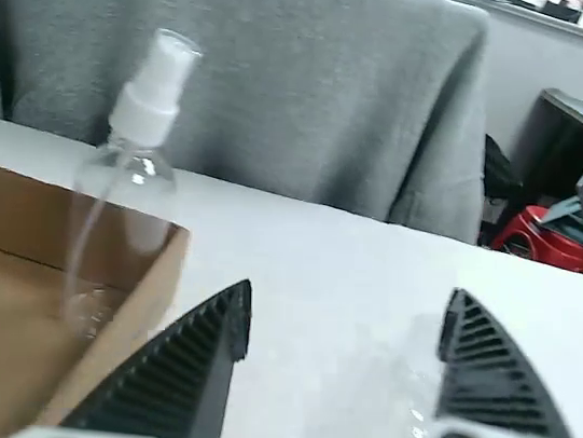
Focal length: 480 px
Prompt: From where this photo was taken, how far away is pixel (345,261)? A rough figure will do. Reply in plain English.
Response: Pixel (345,261) lies at roughly 0.39 metres from the camera.

Prompt: From where this photo was taken, how far away is pixel (154,387)? A rough figure will do. Reply in plain English.
Response: Pixel (154,387) lies at roughly 0.09 metres from the camera.

Prompt: From where this photo was taken, how far away is pixel (289,142)? A rough figure will do. Reply in plain English.
Response: Pixel (289,142) lies at roughly 0.46 metres from the camera.

Prompt: From where this photo was taken, how far away is pixel (510,54)? A rough figure will do. Reply in plain English.
Response: Pixel (510,54) lies at roughly 1.93 metres from the camera.

Prompt: From where this photo was taken, how far away is pixel (341,275)? A rough figure will do. Reply in plain English.
Response: Pixel (341,275) lies at roughly 0.37 metres from the camera.

Prompt: From where this photo was taken, how far away is pixel (268,271)? A rough figure will do. Reply in plain English.
Response: Pixel (268,271) lies at roughly 0.35 metres from the camera.

Prompt: Please give distance of pixel (345,261) from pixel (510,54). A rough figure will do. Reply in plain English.
Response: The segment joining pixel (345,261) and pixel (510,54) has a length of 1.87 metres.

Prompt: Depth to pixel (320,345), please. A rough figure will do. Reply in plain English.
Response: Pixel (320,345) is at a depth of 0.30 metres.

